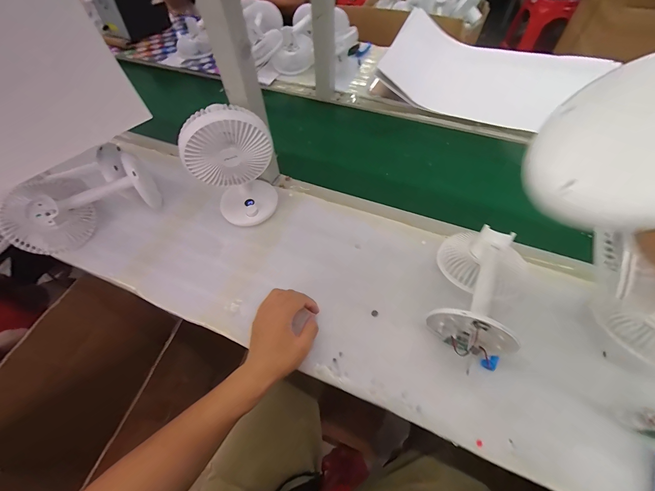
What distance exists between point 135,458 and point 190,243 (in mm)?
349

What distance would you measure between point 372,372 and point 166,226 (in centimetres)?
48.4

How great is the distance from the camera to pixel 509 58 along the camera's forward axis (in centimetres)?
82.0

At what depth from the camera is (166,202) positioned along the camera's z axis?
61.1cm

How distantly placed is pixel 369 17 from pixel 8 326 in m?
1.743

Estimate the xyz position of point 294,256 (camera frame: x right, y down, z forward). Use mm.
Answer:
(-58, 19, 522)

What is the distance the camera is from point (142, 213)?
593mm

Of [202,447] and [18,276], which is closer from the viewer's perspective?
[202,447]

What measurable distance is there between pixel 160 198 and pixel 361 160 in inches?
18.01

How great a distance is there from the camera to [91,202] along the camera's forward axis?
1.817ft

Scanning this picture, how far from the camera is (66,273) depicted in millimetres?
1395

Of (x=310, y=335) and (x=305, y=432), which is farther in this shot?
(x=305, y=432)

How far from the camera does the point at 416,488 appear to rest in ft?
1.609

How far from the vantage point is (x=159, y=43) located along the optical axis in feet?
3.333

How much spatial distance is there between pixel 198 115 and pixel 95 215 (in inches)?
13.92

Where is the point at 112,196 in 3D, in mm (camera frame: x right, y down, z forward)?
(-411, -94, 561)

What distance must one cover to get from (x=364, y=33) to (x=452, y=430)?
146.5cm

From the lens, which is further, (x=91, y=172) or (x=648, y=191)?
(x=91, y=172)

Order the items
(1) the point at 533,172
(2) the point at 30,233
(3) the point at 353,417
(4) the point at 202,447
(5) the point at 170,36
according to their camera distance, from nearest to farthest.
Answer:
(1) the point at 533,172 → (4) the point at 202,447 → (2) the point at 30,233 → (3) the point at 353,417 → (5) the point at 170,36

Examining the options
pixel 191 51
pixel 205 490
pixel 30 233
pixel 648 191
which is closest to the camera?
pixel 648 191

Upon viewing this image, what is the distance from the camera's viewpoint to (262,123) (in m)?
0.440

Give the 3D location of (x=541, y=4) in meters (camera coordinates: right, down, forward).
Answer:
(1.375, -1.552, 1.891)

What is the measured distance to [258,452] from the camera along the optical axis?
0.513m
